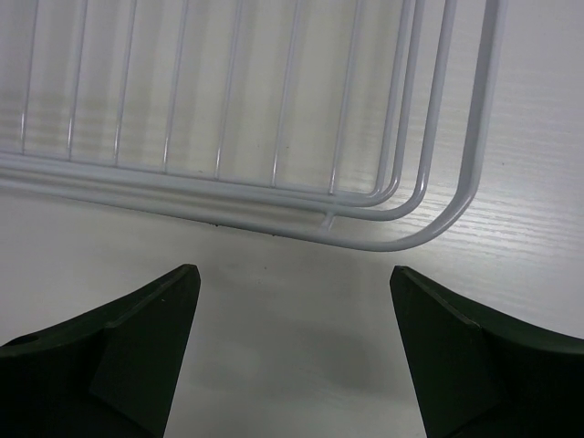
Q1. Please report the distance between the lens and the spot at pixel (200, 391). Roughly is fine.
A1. Looks like 21 cm.

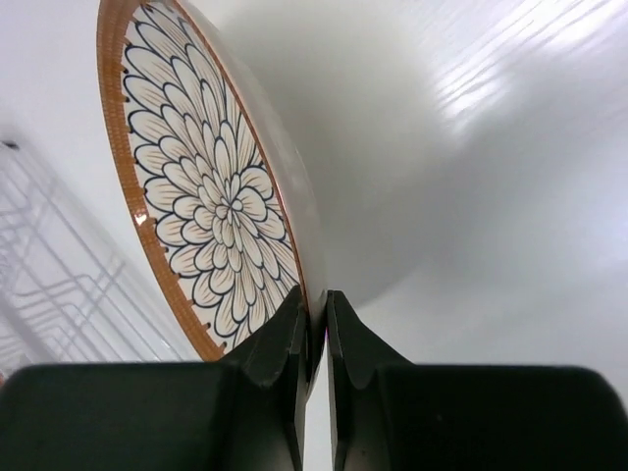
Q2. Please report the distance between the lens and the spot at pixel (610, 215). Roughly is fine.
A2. Looks like 19 cm.

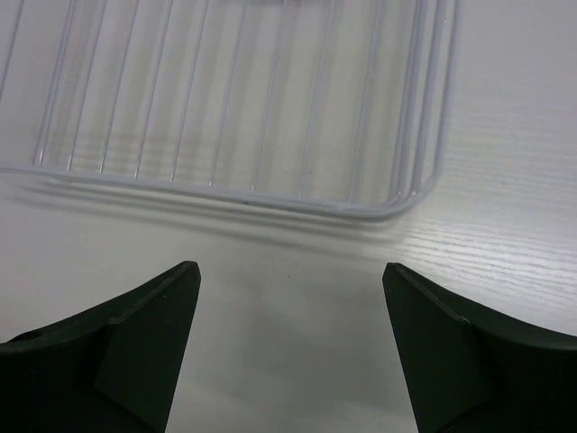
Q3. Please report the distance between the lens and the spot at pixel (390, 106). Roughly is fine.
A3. Looks like 22 cm.

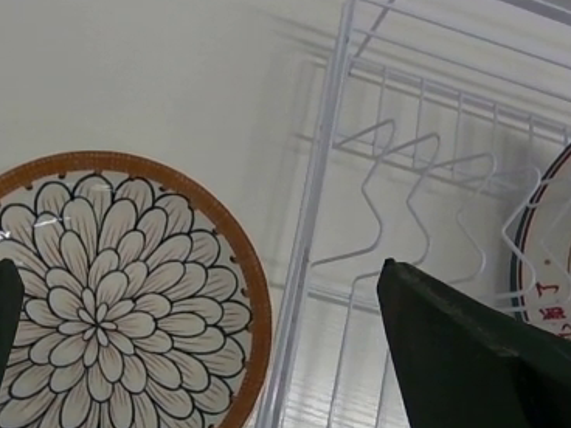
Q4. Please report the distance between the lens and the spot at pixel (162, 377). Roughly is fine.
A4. Looks like 37 cm.

